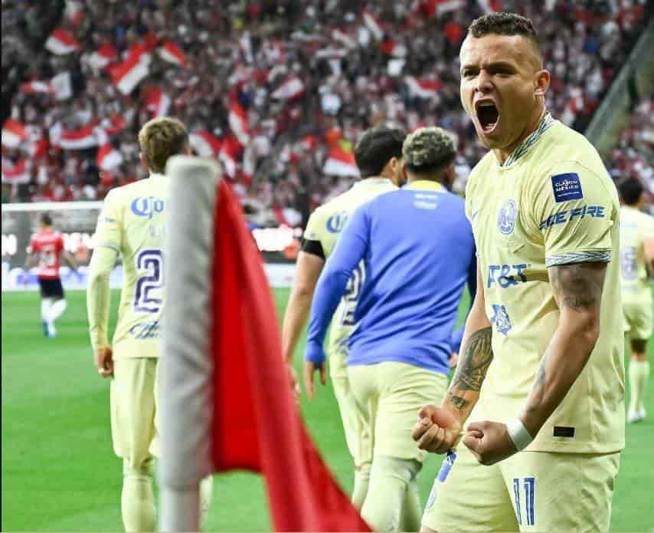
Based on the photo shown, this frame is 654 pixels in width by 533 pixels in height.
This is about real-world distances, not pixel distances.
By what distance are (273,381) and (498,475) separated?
1931mm

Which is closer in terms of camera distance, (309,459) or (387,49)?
(309,459)

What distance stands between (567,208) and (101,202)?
2524cm

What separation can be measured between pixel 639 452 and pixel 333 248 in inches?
156

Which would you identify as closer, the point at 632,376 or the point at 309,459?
the point at 309,459

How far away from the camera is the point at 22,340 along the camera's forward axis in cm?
1753

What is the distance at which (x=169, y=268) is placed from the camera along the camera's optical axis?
1395mm

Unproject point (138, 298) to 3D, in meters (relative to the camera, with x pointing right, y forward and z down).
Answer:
(-0.96, 5.96, 0.16)

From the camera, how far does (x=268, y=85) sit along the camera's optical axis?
32.0 metres

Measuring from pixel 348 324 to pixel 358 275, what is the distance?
0.90 feet

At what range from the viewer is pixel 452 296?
5.54 metres

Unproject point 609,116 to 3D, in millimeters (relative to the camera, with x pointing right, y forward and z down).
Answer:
(7255, 29953, -3829)

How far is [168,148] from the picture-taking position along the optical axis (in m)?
5.95

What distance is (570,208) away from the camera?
2980 millimetres

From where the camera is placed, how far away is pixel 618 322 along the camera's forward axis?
3213 mm

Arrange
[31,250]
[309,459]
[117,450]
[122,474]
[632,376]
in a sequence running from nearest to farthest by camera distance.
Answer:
[309,459]
[117,450]
[122,474]
[632,376]
[31,250]

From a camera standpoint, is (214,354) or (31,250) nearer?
(214,354)

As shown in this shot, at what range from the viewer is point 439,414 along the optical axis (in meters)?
3.42

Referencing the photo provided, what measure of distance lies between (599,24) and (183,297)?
3167 centimetres

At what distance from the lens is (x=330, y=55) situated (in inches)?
1266

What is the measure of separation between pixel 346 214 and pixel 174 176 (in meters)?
4.89

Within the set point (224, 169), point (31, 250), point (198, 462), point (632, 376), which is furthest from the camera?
point (224, 169)

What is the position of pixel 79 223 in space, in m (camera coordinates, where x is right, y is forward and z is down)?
(-5.37, 25.33, -0.93)
